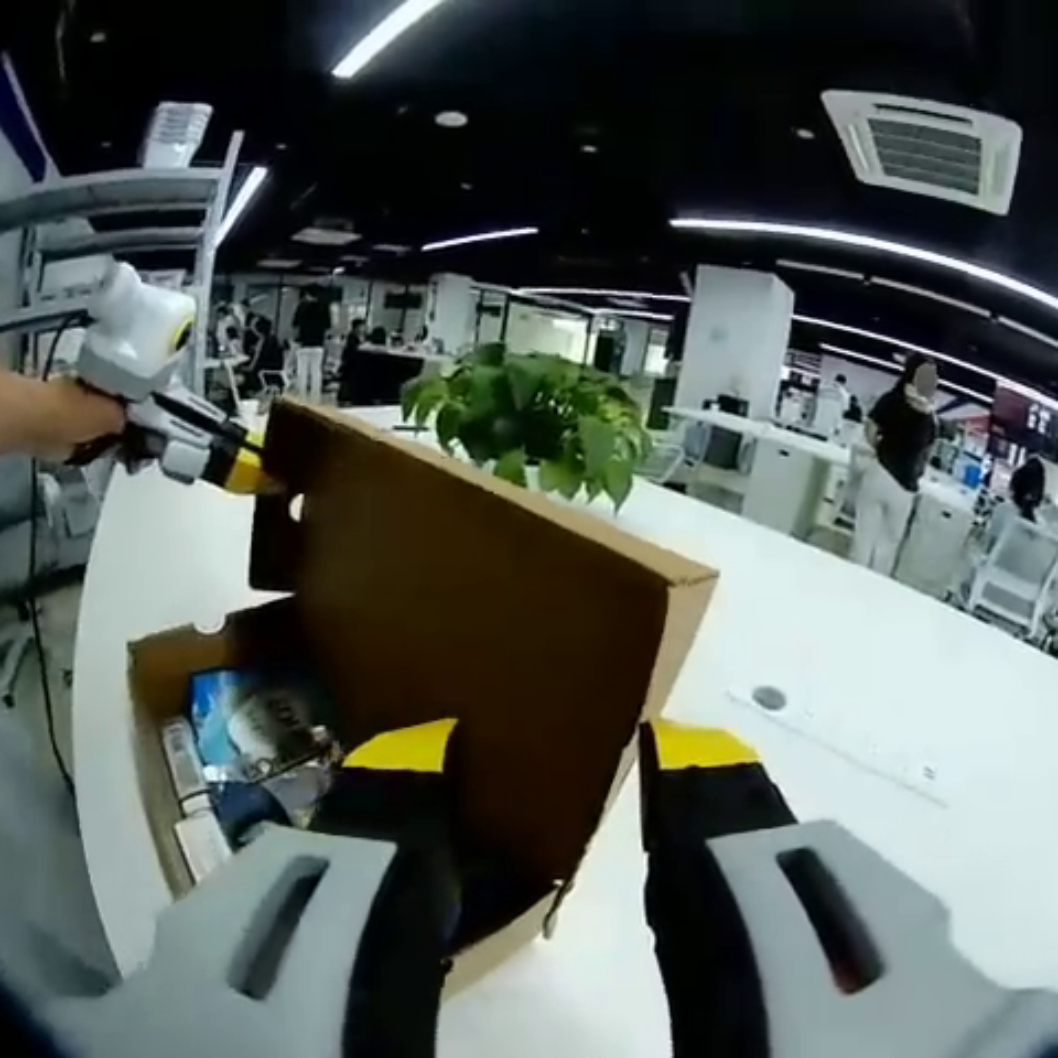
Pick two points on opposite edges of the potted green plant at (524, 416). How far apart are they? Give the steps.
Real size ≈ 36.9 cm
Edge pixels: (412, 381), (646, 454)
Size in the image = √((646 − 412)² + (454 − 381)²) = 245 px
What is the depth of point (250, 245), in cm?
465.1
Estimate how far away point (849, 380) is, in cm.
520.5
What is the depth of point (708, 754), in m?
0.09
